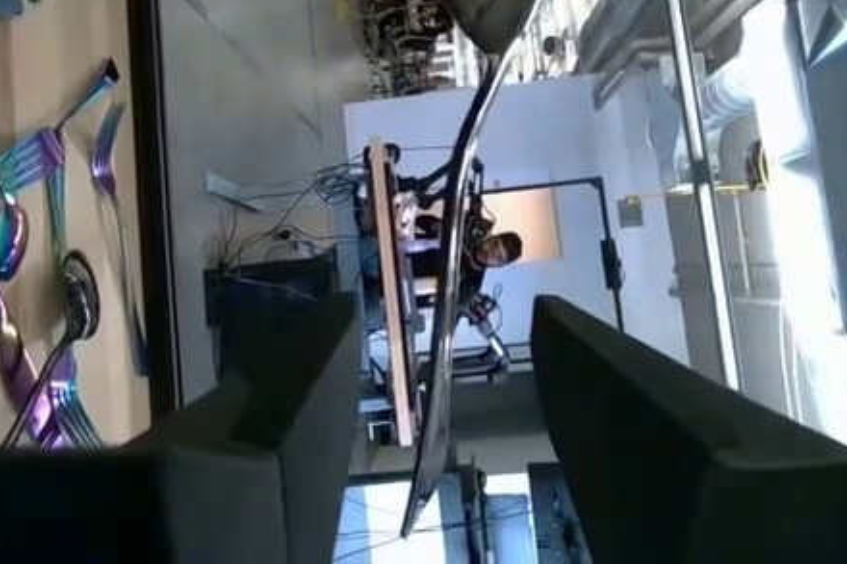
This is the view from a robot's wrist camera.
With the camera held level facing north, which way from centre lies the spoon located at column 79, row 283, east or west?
West
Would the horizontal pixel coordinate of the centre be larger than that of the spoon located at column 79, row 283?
Yes
